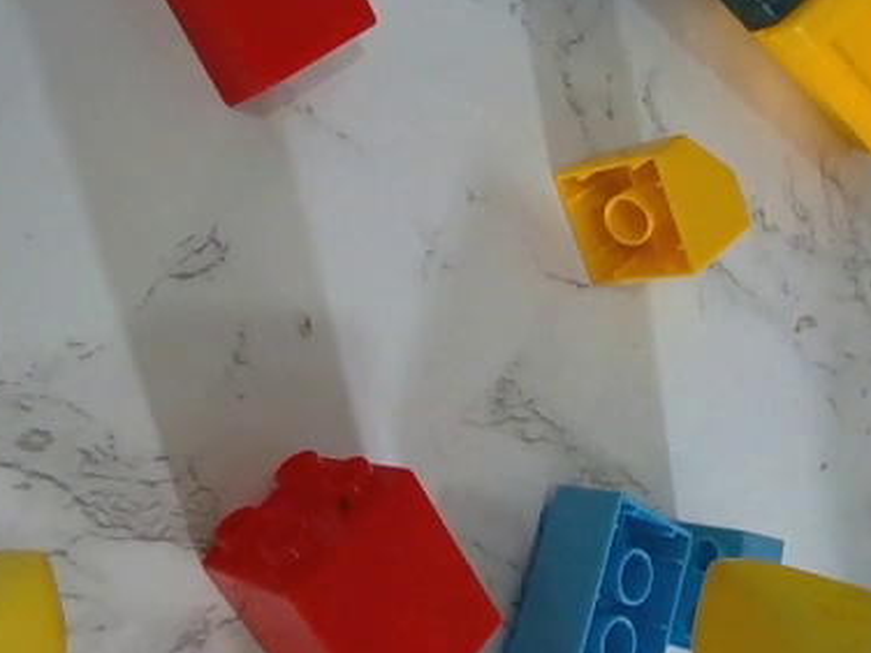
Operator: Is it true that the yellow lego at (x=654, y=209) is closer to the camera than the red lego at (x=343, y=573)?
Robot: No.
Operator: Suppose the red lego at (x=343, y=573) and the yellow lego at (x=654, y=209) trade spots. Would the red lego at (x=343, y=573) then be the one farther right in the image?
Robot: Yes.
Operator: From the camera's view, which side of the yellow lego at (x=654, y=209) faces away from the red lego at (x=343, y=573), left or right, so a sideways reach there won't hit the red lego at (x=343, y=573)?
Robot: Right.
